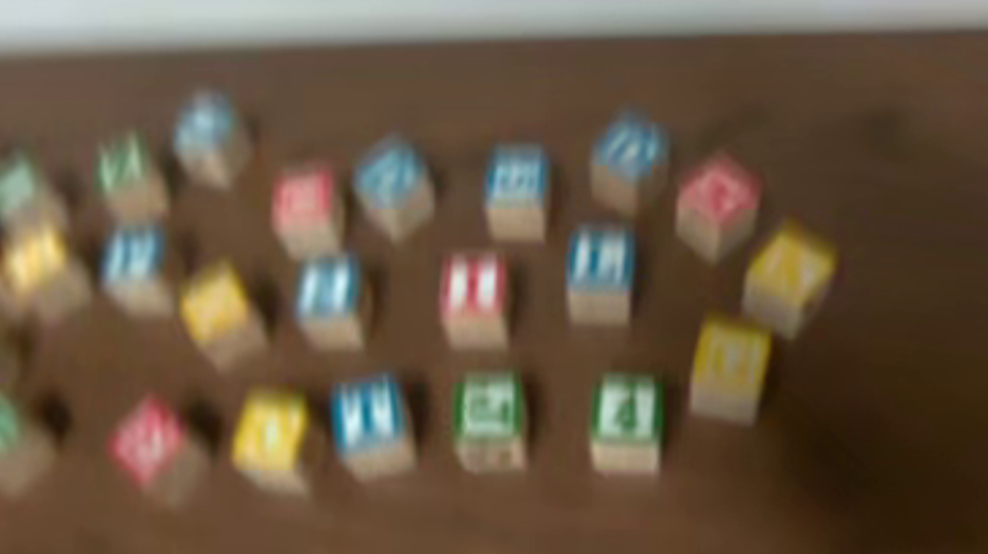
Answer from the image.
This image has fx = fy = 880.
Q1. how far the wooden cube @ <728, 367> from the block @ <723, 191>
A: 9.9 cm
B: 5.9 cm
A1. A

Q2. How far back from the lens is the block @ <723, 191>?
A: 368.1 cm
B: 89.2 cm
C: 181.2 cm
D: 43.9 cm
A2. D

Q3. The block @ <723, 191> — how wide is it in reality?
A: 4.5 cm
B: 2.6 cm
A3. A

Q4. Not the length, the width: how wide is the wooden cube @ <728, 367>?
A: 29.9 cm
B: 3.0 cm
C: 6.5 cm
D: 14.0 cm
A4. B

